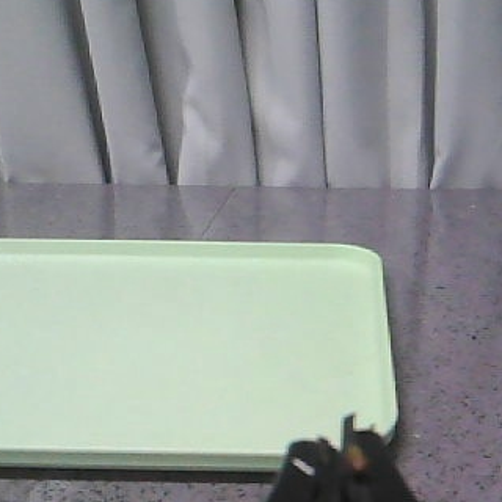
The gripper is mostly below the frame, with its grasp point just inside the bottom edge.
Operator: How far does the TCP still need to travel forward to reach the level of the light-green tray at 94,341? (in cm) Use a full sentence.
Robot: The gripper's remaining advance to be level with the light-green tray at 94,341 is 27.1cm.
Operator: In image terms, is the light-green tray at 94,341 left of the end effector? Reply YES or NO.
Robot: YES.
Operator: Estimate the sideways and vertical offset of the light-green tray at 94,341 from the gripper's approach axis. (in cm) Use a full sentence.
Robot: Aligning the claw with the light-green tray at 94,341 in the tool frame takes 12.5cm to the left and 9.9cm down.
